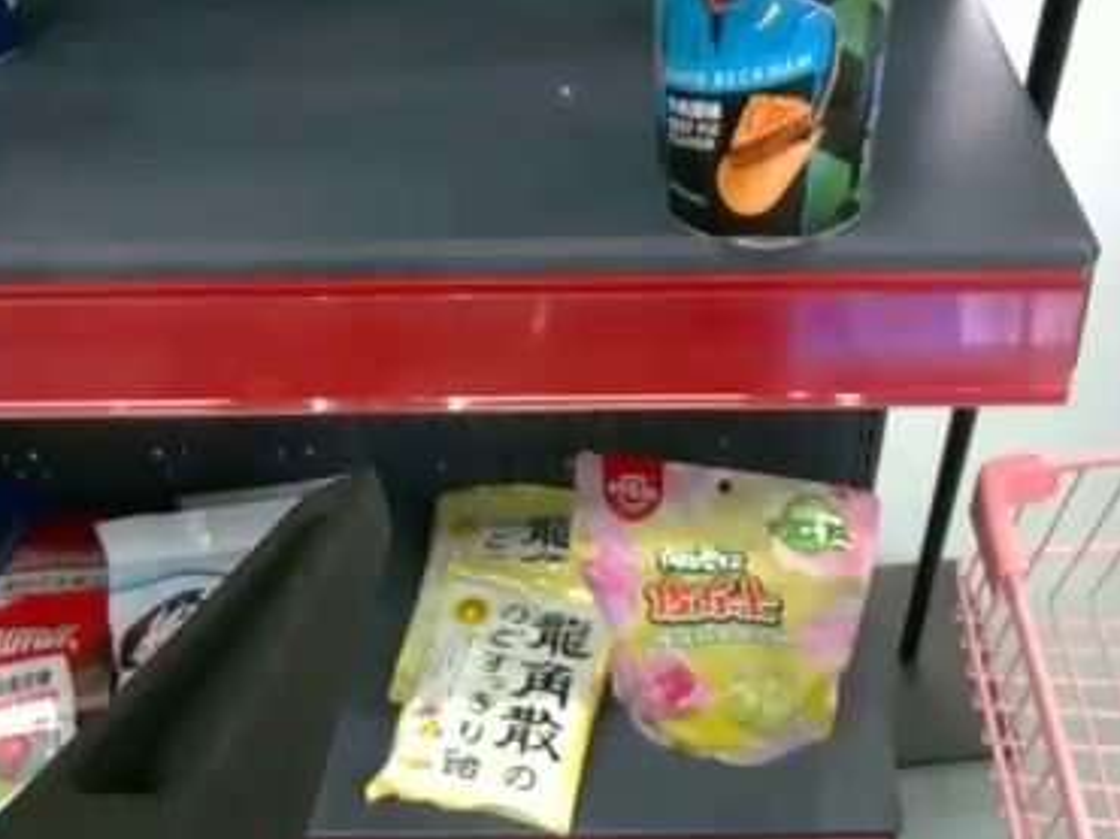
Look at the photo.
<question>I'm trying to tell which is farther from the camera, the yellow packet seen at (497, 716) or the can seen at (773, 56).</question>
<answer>yellow packet</answer>
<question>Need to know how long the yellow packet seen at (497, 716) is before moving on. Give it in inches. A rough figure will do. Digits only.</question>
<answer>7</answer>
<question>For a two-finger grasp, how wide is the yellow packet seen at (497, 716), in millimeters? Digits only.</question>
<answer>114</answer>
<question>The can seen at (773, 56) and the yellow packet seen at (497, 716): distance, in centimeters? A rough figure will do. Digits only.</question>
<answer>48</answer>
